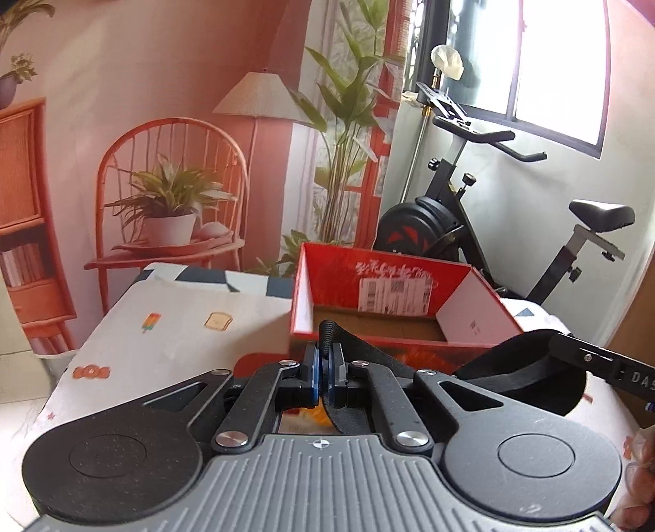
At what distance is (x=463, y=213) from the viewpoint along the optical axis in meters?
1.083

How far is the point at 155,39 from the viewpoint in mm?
460

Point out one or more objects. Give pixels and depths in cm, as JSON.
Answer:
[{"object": "exercise bike", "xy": [464, 231], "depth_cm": 107.9}, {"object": "open red box", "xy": [393, 311], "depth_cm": 54.0}]

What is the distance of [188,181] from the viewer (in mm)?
697

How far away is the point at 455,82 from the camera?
1352 mm

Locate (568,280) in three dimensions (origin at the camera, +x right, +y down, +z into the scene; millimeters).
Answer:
(987, 18, 932)

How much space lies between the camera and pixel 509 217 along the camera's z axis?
1.146 meters

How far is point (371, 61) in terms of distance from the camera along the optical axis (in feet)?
2.548

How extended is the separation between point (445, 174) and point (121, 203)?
3.660 ft

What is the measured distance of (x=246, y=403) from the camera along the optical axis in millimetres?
75

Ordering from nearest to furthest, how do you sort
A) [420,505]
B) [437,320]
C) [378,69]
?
[420,505], [437,320], [378,69]

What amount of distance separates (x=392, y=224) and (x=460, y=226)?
1.151ft

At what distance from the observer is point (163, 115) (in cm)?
57.4

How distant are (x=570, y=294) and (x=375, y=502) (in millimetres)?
1332

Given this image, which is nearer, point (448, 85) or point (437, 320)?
point (437, 320)

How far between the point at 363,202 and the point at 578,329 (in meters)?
1.027

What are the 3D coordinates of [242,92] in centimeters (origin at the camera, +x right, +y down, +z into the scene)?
(-20.0, -46.1, 64.8)

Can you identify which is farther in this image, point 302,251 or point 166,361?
point 302,251
